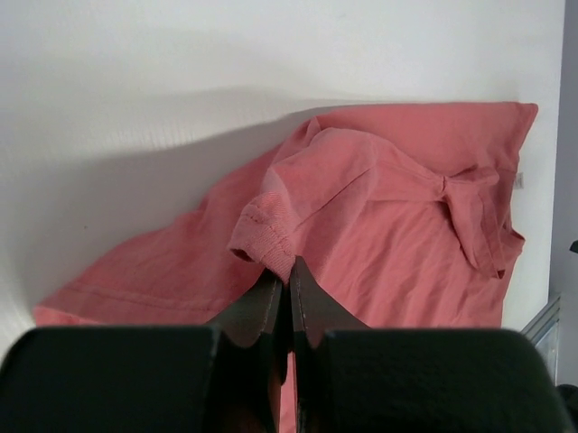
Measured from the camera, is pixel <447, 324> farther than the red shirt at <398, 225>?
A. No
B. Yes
B

